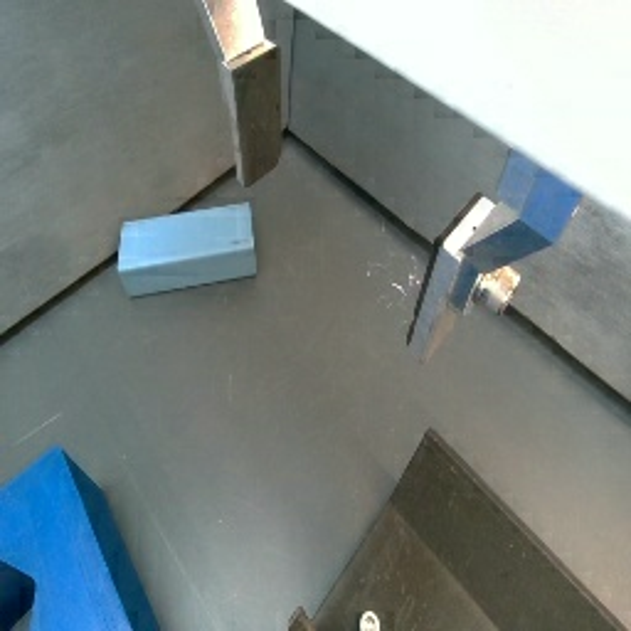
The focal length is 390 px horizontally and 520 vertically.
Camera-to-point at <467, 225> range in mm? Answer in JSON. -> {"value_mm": 110}
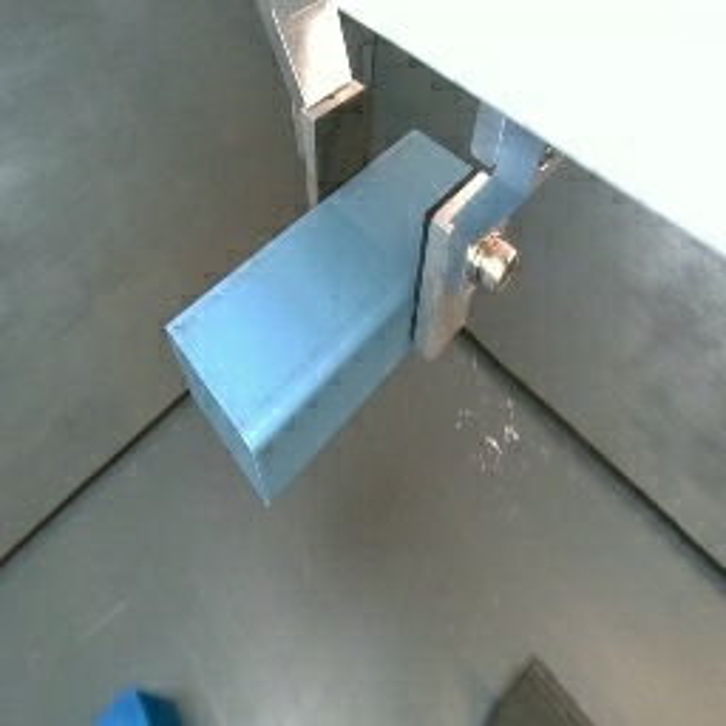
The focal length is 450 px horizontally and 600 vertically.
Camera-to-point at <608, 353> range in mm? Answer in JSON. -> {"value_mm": 289}
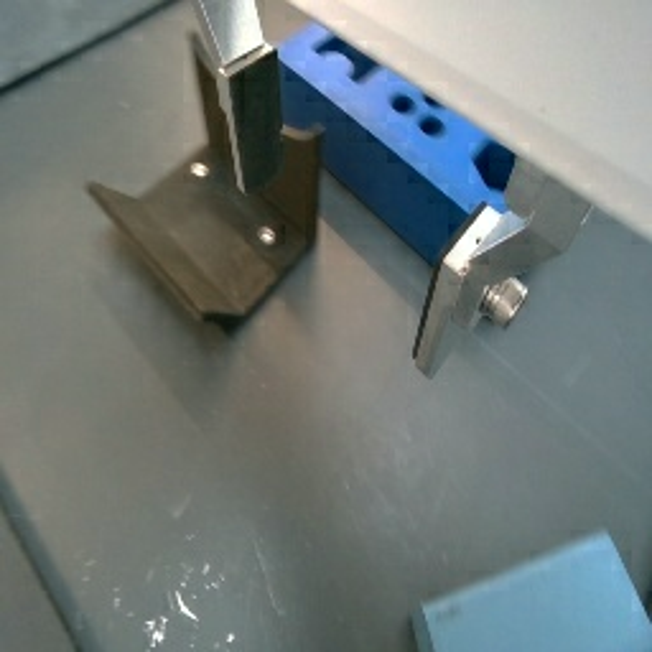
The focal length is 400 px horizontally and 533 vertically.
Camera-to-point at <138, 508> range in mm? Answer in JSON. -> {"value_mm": 216}
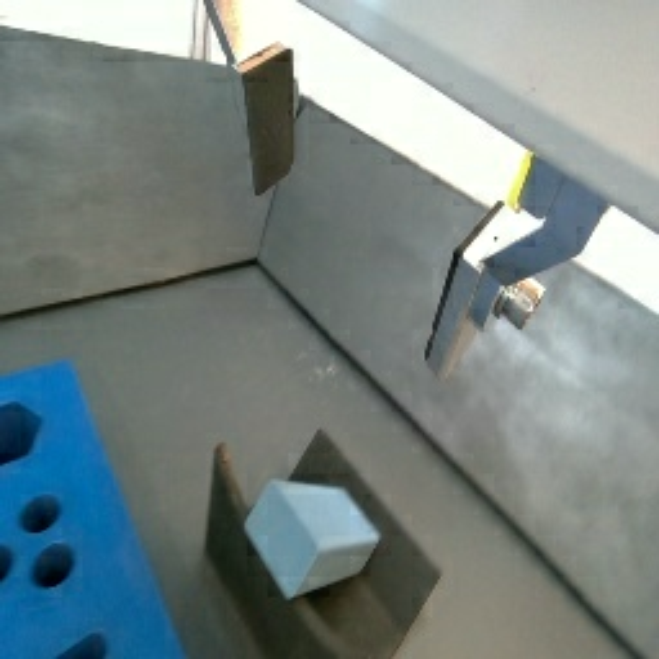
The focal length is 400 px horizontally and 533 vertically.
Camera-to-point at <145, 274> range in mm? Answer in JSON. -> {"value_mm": 451}
